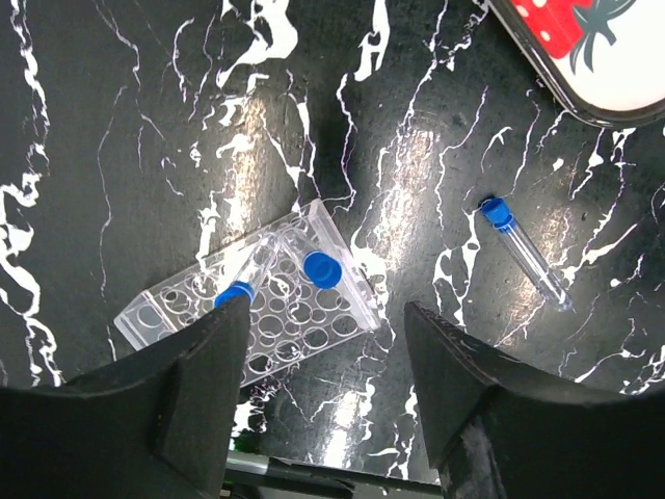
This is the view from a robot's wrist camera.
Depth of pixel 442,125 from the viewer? around 0.221 meters
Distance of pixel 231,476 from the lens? around 0.309 meters
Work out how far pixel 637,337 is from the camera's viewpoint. around 0.270 meters
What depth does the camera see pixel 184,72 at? around 0.212 meters
